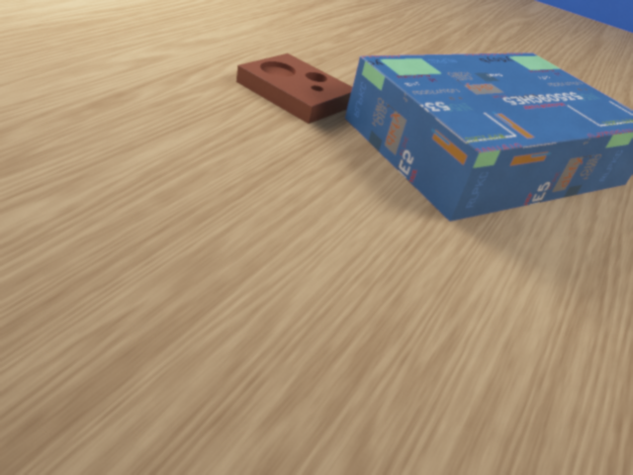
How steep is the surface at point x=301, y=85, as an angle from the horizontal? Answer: 0 degrees
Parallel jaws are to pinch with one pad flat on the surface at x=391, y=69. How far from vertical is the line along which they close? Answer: 0 degrees
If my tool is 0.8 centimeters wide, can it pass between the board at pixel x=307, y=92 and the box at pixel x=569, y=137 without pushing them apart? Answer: Yes
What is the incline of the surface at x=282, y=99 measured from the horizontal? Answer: 90 degrees
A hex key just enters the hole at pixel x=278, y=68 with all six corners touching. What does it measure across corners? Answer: 3.3 centimeters
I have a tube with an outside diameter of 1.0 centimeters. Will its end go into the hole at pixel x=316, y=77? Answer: Yes
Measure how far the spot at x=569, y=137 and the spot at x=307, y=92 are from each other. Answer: 21.1 centimeters
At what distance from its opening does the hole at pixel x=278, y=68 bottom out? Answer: 0.5 centimeters
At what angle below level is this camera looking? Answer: 38 degrees
